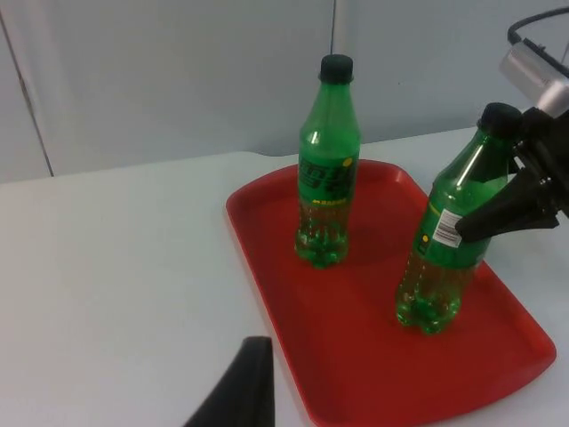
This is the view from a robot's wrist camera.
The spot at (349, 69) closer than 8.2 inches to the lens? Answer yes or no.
No.
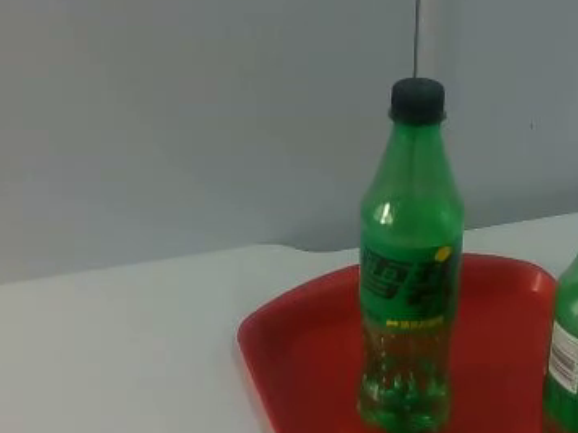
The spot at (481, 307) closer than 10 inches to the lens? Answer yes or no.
No.
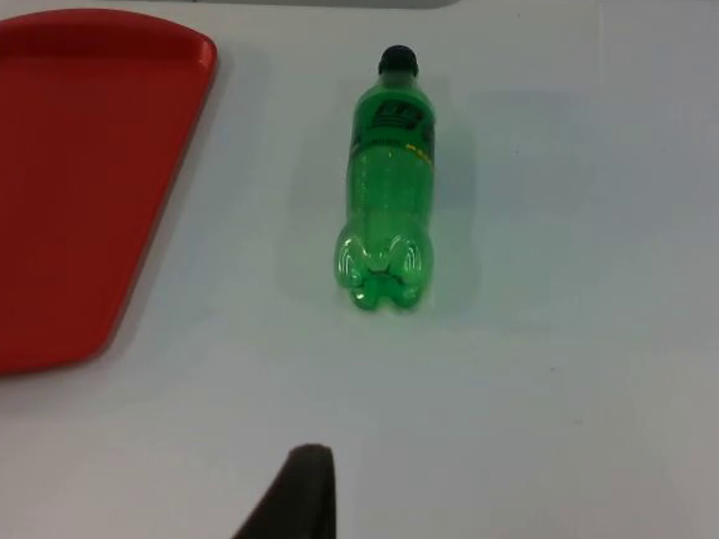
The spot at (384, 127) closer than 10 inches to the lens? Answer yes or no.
No.
